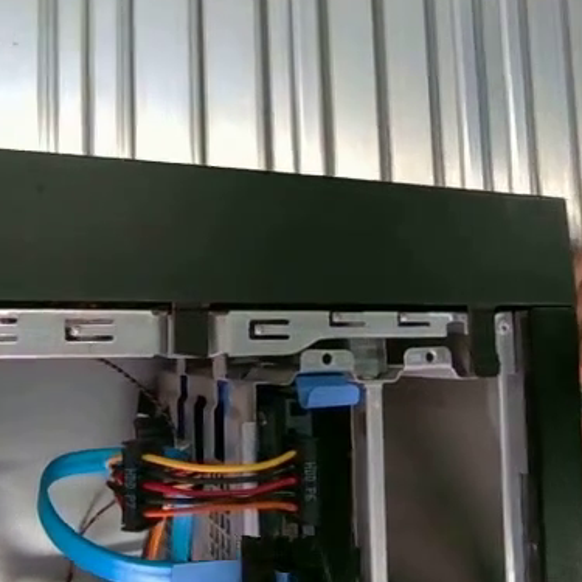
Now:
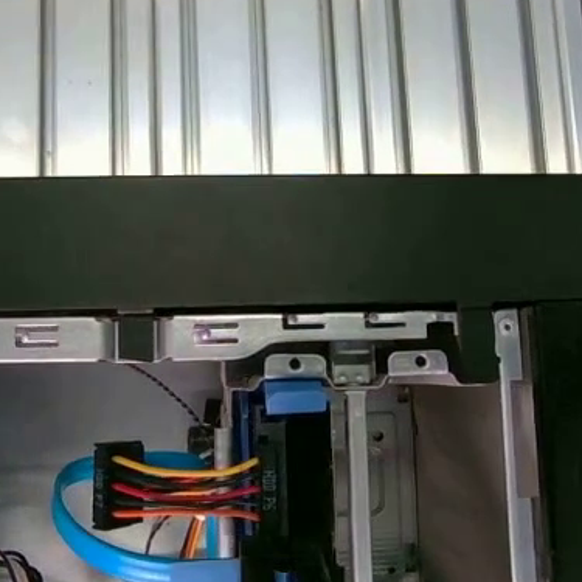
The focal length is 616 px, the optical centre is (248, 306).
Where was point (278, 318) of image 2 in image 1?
[325, 316]
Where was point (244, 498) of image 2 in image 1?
[282, 491]
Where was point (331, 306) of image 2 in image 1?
[368, 306]
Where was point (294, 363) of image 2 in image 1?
[326, 359]
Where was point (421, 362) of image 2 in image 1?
[430, 357]
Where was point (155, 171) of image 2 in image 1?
[87, 148]
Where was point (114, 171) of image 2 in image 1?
[41, 144]
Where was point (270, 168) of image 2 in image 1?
[205, 156]
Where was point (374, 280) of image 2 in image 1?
[409, 282]
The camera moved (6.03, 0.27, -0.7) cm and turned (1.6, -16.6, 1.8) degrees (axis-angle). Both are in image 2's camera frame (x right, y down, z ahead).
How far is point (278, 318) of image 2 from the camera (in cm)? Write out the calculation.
In image 1: (325, 316)
Lens distortion: small
Corrected for the turn = (325, 316) rotated by (-1.6, 16.6, -1.8) degrees = (519, 329)
Shift in x = 519 - 278 = 241 px
Pixels from centre = 519 - 248 = 271 px
Depth = (focal length * move right - pixels from centre * move ahead) / shift = (616 * 6.03 - 271 * (-0.7)) / 241 = (3714.48 - (-189.7)) / 241 = 3904.18 / 241 = 16.2 cm
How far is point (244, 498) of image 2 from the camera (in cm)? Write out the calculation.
In image 1: (282, 491)
Lens distortion: small
Corrected for the turn = (282, 491) rotated by (-1.6, 16.6, -1.8) degrees = (477, 518)
Shift in x = 477 - 244 = 233 px
Pixels from centre = 477 - 248 = 229 px
Depth = (focal length * move right - pixels from centre * move ahead) / shift = (616 * 6.03 - 229 * (-0.7)) / 233 = (3714.48 - (-160.3)) / 233 = 3874.78 / 233 = 16.6 cm
